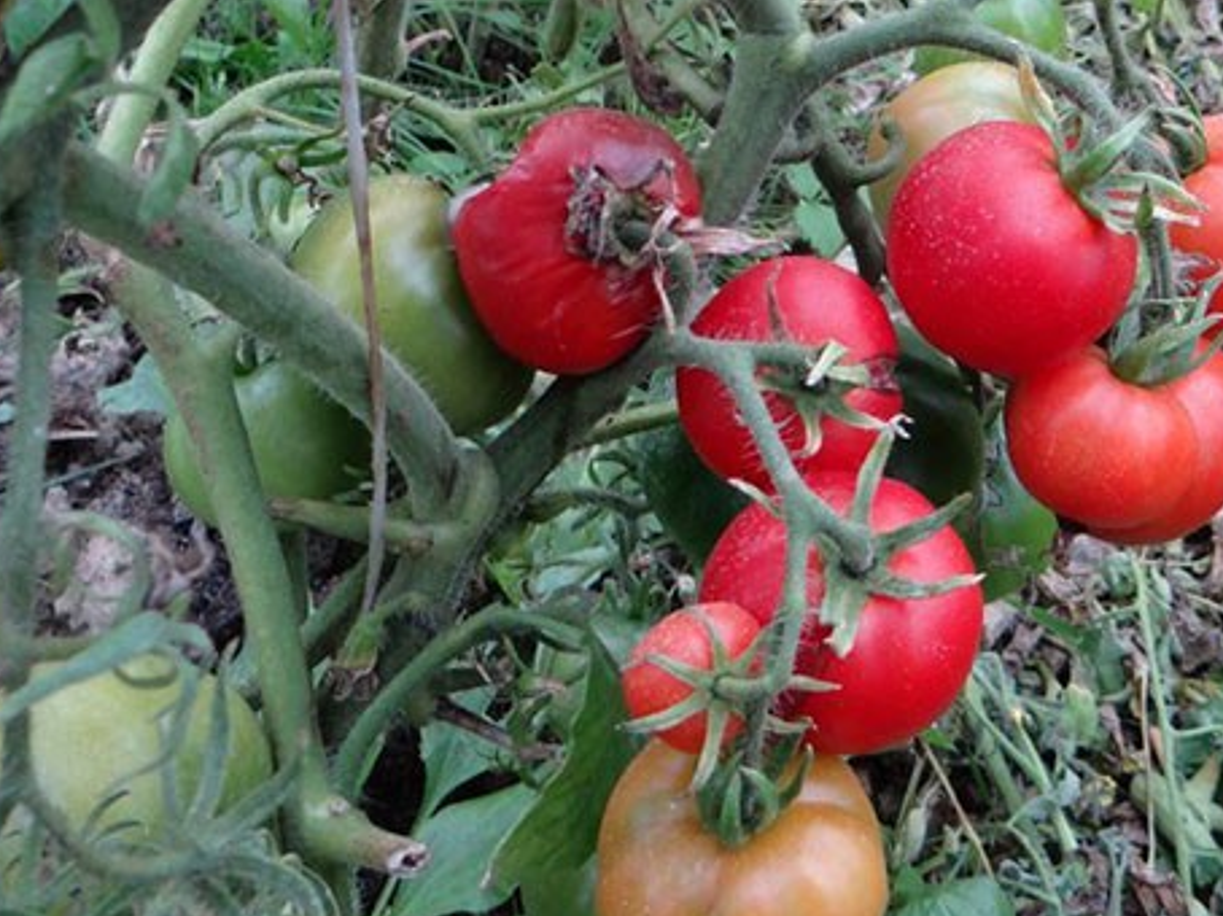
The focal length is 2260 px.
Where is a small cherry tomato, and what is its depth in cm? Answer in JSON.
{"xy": [884, 631], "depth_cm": 42.8}
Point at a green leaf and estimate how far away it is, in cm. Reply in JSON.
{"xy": [572, 785], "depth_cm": 46.5}
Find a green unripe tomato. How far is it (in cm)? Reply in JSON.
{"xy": [109, 755], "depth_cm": 41.7}
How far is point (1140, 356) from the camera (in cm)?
46.6
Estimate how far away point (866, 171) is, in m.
0.516
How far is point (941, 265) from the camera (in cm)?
45.6
